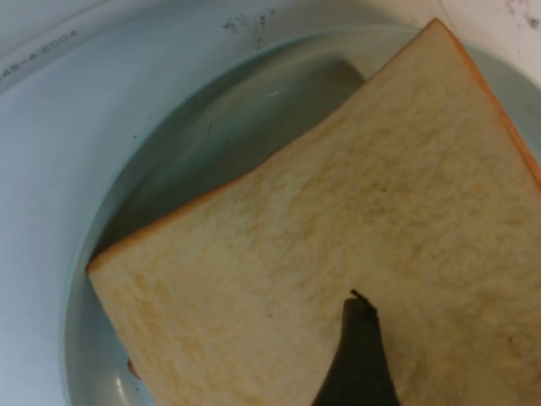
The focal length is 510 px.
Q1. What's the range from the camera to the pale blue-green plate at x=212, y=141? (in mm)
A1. approximately 161 millimeters

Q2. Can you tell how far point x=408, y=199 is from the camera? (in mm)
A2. approximately 115 millimeters

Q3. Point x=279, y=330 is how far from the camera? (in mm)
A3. approximately 127 millimeters

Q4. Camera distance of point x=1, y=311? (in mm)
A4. approximately 155 millimeters

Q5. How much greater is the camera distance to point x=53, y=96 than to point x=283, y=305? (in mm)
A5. approximately 22 millimeters

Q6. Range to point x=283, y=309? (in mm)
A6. approximately 126 millimeters

